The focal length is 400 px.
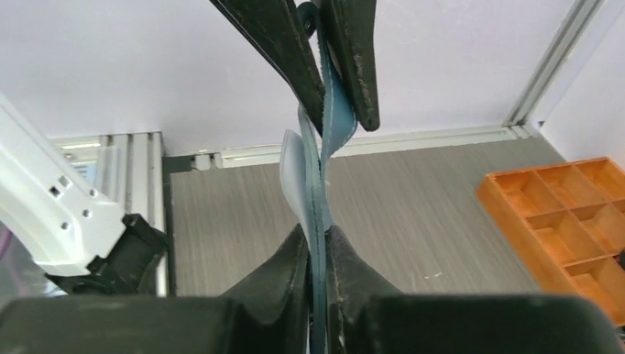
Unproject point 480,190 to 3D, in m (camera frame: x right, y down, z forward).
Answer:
(0.270, 0.022, 0.626)

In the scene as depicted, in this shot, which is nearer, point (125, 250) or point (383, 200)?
point (125, 250)

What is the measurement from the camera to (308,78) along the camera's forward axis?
0.121m

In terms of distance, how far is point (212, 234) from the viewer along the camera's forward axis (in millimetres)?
533

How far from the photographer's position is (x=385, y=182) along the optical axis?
637mm

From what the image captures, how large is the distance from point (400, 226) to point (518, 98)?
0.448 meters

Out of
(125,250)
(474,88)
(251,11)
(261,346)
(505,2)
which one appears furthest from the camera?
(474,88)

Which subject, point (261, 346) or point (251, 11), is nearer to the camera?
point (261, 346)

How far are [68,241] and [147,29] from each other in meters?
0.341

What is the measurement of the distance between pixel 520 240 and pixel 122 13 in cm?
62.2

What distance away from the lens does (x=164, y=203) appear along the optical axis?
56.7 centimetres

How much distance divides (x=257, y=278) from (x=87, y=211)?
0.283m

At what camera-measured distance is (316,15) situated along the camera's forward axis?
5.17 inches

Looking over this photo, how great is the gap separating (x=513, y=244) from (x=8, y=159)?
59.5 cm

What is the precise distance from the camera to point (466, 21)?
0.647 meters

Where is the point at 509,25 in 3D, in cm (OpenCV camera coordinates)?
(33.9, -26.0, 67.1)

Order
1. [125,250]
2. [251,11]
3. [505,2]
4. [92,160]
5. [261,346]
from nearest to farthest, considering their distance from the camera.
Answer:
[261,346] → [251,11] → [125,250] → [92,160] → [505,2]

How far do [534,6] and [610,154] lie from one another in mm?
289

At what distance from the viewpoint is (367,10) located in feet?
0.373

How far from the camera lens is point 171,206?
1.843 feet

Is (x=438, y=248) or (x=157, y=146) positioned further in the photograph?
(x=157, y=146)

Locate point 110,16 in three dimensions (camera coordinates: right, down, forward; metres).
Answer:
(-0.259, -0.205, 0.516)

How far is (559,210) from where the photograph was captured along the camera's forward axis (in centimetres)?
57.6
